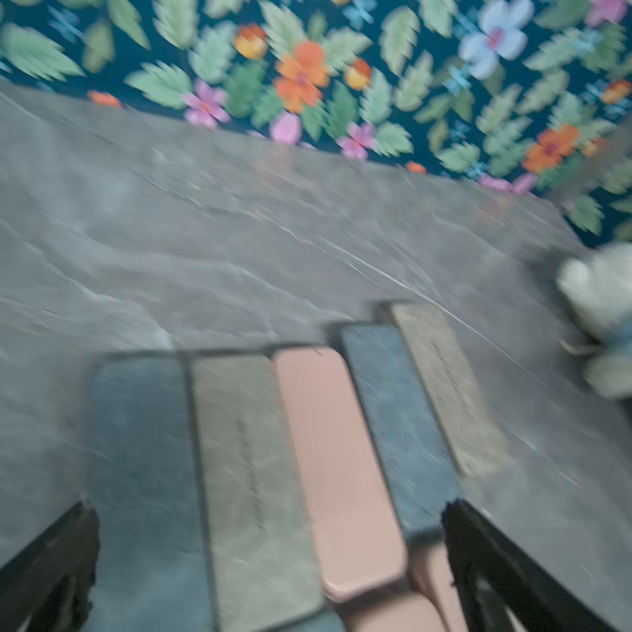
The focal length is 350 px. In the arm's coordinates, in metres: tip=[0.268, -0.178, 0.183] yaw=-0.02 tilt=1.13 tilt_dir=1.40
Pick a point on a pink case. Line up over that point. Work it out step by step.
Pink case: pixel (352, 519)
Where the gripper would land: (207, 558)
Error right in the picture ≈ 0.097 m
Error up in the picture ≈ 0.024 m
Picture right, in the arm's axes = (cos(yaw), sin(yaw)) = (cos(-0.02), sin(-0.02)) = (1.000, -0.020)
Picture up, in the arm's axes = (-sin(yaw), cos(yaw)) = (0.020, 1.000)
Move = error right × picture right + error up × picture up = 0.097 × (1.000, -0.020) + 0.024 × (0.020, 1.000) = (0.097, 0.022) m
Goal = tip + move = (0.268, -0.178) + (0.097, 0.022) = (0.365, -0.156) m
Length of the move = √(0.097² + 0.022²) = 0.099 m
Lined up already (within 0.02 m)? 0.099 ≥ 0.02, so no
